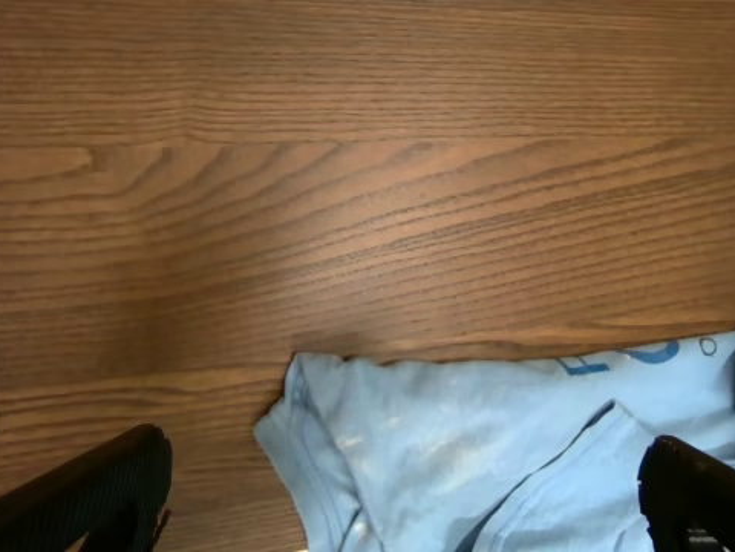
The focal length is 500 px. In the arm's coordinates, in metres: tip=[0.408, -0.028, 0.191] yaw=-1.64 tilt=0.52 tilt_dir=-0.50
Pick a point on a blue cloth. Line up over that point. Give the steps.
Blue cloth: pixel (449, 457)
Where the gripper would land: (328, 339)
Error right in the picture ≈ 0.068 m
Error up in the picture ≈ -0.066 m
Picture right, in the arm's axes = (cos(yaw), sin(yaw)) = (cos(-1.64), sin(-1.64)) = (-0.069, -0.998)
Picture up, in the arm's axes = (-sin(yaw), cos(yaw)) = (0.998, -0.069)
Move = error right × picture right + error up × picture up = 0.068 × (-0.069, -0.998) + (-0.066) × (0.998, -0.069) = (-0.071, -0.063) m
Goal = tip + move = (0.408, -0.028) + (-0.071, -0.063) = (0.337, -0.091) m
Length of the move = √((-0.071)² + (-0.063)²) = 0.095 m
Lined up before the move (within 0.02 m)? 0.095 ≥ 0.02, so no
